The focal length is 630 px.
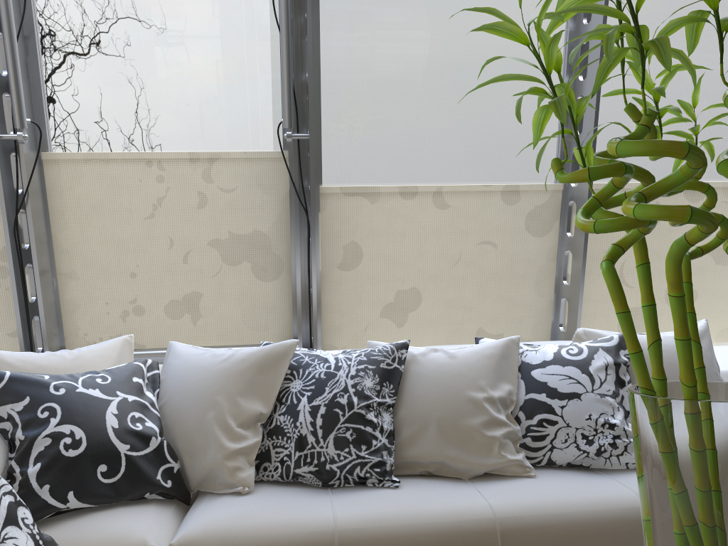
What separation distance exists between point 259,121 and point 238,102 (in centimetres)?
15

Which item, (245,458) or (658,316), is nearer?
(245,458)

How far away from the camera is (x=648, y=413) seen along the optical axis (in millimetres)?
857

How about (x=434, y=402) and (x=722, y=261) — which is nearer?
(x=434, y=402)

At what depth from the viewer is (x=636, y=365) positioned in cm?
88

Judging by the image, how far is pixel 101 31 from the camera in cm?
329

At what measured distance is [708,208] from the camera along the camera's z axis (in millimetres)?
1086

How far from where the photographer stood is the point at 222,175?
137 inches

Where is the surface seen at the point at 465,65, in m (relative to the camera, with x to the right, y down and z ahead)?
(0.57, -1.17, 3.55)

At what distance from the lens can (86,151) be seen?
342cm

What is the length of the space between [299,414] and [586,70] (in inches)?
105

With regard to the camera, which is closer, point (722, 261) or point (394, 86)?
point (394, 86)

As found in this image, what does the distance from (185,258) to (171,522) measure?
191cm

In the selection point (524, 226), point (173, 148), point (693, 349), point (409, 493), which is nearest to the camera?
point (693, 349)

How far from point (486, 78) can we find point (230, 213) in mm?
1637

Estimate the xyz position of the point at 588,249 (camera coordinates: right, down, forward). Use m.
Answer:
(1.36, -0.14, 3.83)

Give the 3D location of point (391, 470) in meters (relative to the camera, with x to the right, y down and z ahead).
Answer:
(0.09, 0.64, 2.04)

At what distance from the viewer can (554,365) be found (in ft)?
7.52

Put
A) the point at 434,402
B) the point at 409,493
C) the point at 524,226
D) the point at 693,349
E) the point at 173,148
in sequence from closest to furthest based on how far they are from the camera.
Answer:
the point at 693,349 < the point at 409,493 < the point at 434,402 < the point at 173,148 < the point at 524,226

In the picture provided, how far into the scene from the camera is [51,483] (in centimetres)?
177

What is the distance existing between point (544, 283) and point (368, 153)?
133 cm

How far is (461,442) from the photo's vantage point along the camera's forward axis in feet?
6.91

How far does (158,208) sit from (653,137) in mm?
2931
